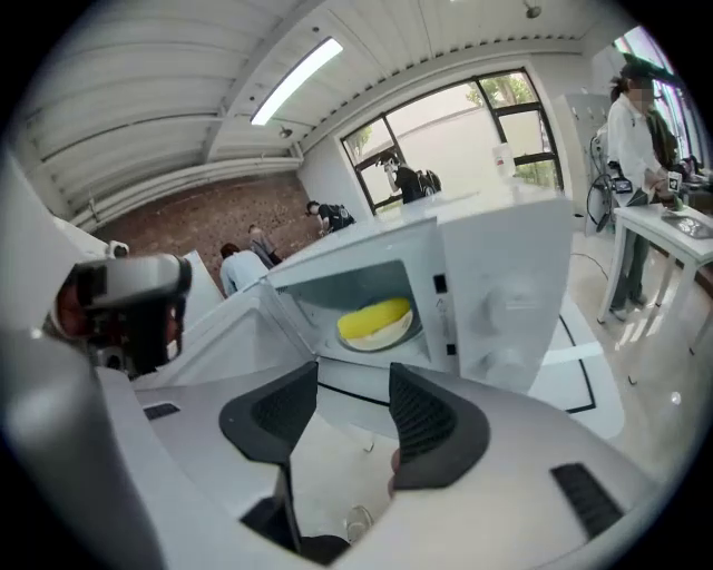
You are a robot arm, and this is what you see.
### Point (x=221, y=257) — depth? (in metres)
About 1.96 meters from the camera.

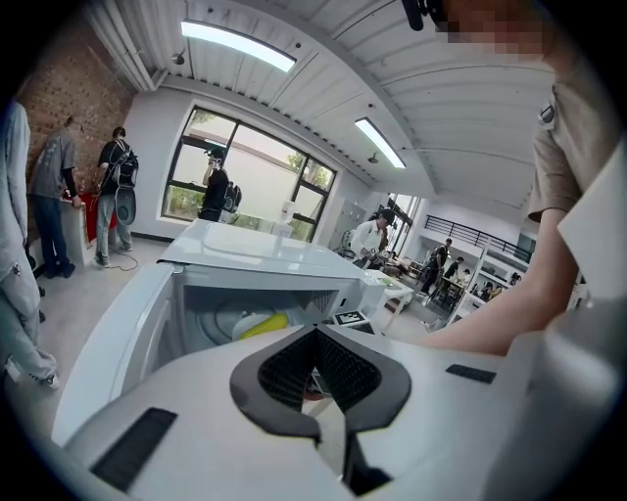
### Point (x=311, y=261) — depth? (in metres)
About 0.33 meters from the camera.

